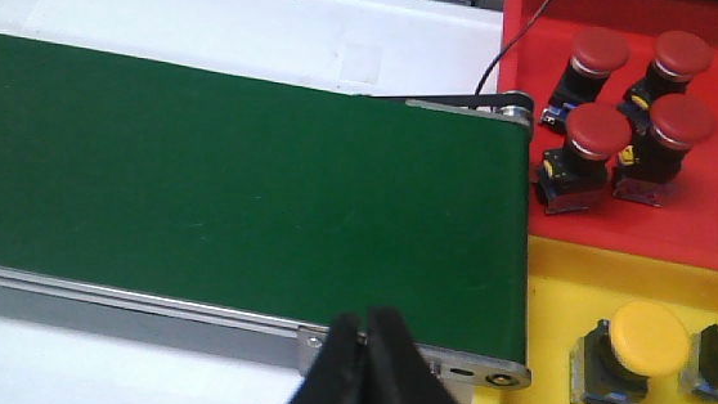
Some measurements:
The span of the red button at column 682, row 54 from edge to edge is 4 cm.
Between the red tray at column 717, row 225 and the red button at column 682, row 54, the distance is 12 cm.
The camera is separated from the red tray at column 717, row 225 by 43 cm.
